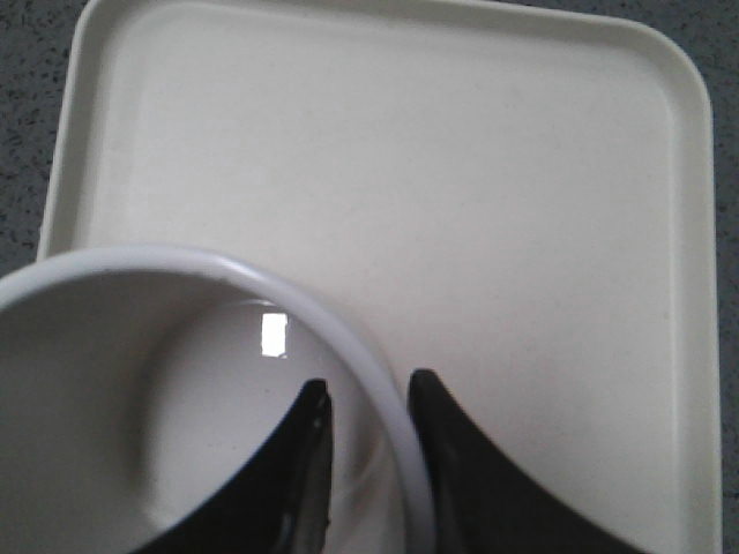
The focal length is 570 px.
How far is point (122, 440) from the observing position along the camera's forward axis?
164 mm

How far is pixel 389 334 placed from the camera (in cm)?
19.4

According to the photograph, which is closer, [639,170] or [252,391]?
[252,391]

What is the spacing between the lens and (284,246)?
7.64 inches

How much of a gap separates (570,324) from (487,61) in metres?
0.101

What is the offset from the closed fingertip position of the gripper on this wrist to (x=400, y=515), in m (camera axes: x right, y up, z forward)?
(0.003, -0.012, -0.016)

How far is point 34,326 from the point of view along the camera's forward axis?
11.1cm

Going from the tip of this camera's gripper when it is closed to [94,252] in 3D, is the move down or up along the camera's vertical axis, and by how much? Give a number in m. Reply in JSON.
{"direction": "up", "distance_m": 0.034}

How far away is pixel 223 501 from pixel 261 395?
0.350 ft

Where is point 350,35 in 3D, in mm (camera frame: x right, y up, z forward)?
(-6, 83, 208)

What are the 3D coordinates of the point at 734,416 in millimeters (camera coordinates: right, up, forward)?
(133, -55, 207)

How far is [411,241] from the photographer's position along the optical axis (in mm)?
200

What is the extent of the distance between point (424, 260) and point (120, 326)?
0.101 m

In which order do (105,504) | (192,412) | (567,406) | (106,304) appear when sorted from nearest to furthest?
(106,304)
(105,504)
(192,412)
(567,406)

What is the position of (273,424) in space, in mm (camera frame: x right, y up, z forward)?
(-29, -50, 177)

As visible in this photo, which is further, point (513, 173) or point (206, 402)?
point (513, 173)

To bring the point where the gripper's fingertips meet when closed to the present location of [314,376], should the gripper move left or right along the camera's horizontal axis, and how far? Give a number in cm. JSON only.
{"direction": "left", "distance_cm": 1.9}

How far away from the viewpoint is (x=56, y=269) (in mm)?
101

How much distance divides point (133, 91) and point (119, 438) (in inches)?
4.49

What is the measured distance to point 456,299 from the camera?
19.8 cm

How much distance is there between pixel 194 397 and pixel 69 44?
12.9 centimetres

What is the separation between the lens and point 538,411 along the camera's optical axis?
19.5 cm

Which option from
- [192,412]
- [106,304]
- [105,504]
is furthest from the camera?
[192,412]

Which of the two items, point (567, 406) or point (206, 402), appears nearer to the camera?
point (206, 402)

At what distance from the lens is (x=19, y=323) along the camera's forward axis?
0.106 m

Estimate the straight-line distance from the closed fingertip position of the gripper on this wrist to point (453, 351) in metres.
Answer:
0.083

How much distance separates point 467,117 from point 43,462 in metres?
0.168
